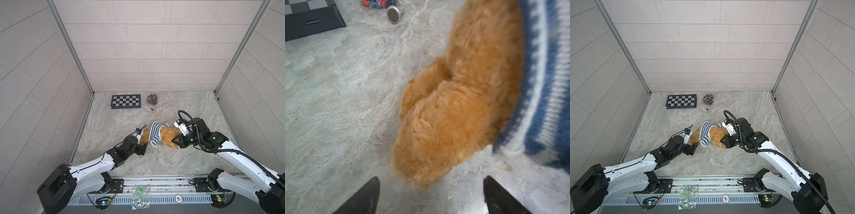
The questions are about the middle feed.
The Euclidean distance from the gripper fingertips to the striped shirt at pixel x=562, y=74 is 0.097 m.
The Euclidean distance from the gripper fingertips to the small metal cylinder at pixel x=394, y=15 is 0.312 m.
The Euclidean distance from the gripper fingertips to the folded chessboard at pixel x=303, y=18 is 0.337 m.
